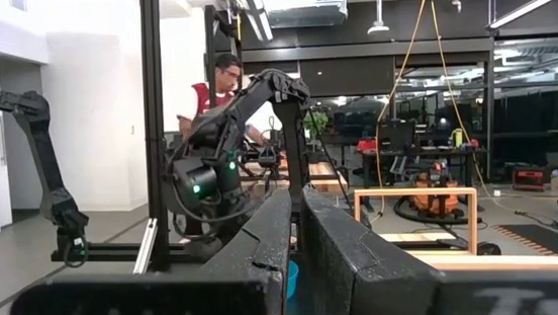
How far apart, point to point, are the point at x=78, y=22 and the point at x=128, y=155? Use m. -> It's about 1.7 metres.
The point at x=87, y=195 — depth? Use m. -> About 4.1 metres.
Is the distance from the camera to the point at x=252, y=59 greater than the distance to the point at x=128, y=155? Write 1 for yes and 0 for no. -> 1
I'd like the distance from the camera to the point at x=78, y=22. Use m. -> That's 3.9 metres.
Camera distance of the point at x=394, y=80? Use m. -> Roughly 4.6 metres.
Distance between the point at x=252, y=59 and the point at x=136, y=161 please
Use m. -> I get 2.1 metres.
Can you tell how far the point at x=136, y=161 is from the camera? Use m. -> Estimated at 4.1 metres.
Checking: how far is the point at x=87, y=195 from the point at x=194, y=50? Use m. -> The distance is about 2.3 metres.
